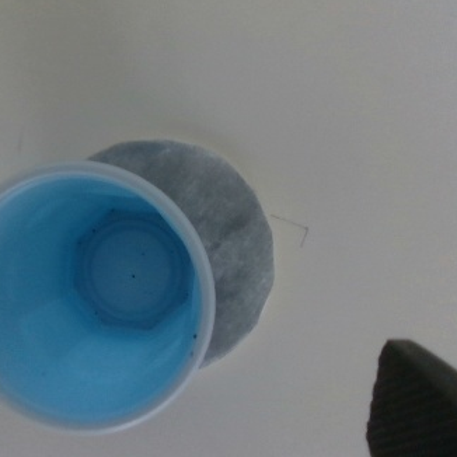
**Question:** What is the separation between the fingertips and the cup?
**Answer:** 128 mm

